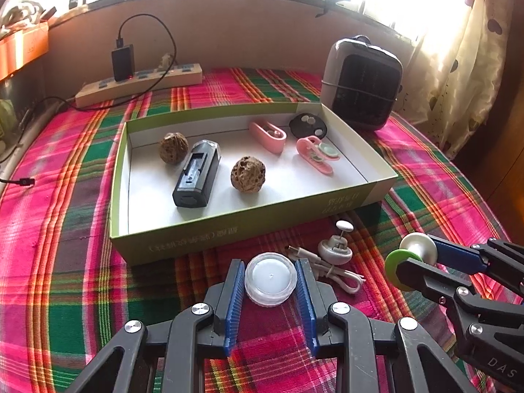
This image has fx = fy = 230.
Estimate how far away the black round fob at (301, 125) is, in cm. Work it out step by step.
Actual size ≈ 4.5 cm
Endpoints: (288, 125), (326, 126)
Size in pixels = √((326 - 288)² + (126 - 125)²) = 38 px
Distance = focal length × actual size / size in pixels = 230 × 4.5 / 38 = 27.2 cm
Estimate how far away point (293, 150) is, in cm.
24.7
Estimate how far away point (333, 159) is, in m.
0.215
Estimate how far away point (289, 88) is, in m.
0.403
